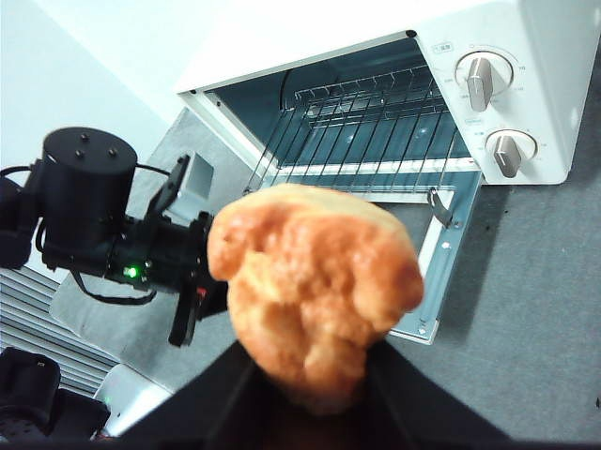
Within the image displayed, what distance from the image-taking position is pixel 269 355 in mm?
85

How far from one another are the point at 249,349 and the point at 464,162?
0.34 meters

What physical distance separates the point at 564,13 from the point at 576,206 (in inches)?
6.00

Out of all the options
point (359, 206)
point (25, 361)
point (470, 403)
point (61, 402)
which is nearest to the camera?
point (359, 206)

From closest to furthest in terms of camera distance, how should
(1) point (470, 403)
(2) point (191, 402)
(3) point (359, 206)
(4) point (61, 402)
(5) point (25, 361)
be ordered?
1. (2) point (191, 402)
2. (3) point (359, 206)
3. (1) point (470, 403)
4. (5) point (25, 361)
5. (4) point (61, 402)

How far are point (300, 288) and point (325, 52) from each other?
0.929 feet

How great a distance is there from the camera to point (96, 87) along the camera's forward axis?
57.27 inches

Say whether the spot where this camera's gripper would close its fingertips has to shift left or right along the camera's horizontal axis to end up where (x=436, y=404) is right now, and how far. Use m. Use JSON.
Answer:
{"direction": "right", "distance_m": 0.021}

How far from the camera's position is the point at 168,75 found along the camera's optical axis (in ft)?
4.43

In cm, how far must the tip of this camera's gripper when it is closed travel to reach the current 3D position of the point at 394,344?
27.9

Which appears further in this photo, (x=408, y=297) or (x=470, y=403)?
(x=470, y=403)

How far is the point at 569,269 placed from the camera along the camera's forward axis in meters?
0.33

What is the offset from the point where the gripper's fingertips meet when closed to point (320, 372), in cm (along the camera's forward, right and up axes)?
(-3.9, 0.2, 0.0)

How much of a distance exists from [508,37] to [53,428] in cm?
60.0

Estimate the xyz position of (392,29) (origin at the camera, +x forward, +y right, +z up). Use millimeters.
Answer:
(286, 57, 131)

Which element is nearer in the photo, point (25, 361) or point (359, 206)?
point (359, 206)

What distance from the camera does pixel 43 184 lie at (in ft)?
1.01

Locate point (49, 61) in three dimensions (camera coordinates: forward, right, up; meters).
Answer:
(1.341, -0.817, 0.514)

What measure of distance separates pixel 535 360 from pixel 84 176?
13.76 inches

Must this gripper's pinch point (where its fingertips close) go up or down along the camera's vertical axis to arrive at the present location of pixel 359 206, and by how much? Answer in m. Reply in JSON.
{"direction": "up", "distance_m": 0.034}

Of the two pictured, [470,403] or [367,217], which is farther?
[470,403]

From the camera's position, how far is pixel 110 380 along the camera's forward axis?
0.58m

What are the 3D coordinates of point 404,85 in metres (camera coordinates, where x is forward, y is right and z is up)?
(0.527, 0.119, 0.172)

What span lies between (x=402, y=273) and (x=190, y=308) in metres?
0.30

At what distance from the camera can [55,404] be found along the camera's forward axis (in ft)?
1.67

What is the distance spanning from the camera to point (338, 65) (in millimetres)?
538

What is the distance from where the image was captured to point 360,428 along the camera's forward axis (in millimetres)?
94
